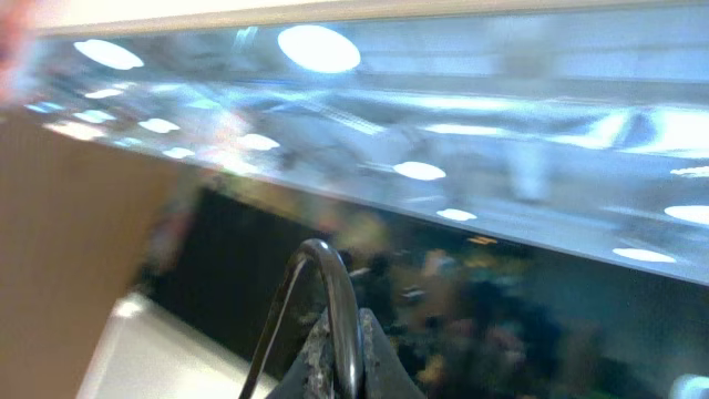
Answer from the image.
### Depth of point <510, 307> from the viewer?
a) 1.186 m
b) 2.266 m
a) 1.186 m

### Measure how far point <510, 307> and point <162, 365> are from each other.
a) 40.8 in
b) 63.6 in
a) 40.8 in

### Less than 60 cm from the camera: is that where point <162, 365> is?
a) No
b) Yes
a) No

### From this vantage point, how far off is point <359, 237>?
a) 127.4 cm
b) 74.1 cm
a) 127.4 cm

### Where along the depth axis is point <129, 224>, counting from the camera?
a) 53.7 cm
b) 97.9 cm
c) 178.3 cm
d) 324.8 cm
b) 97.9 cm

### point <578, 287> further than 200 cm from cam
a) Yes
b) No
b) No

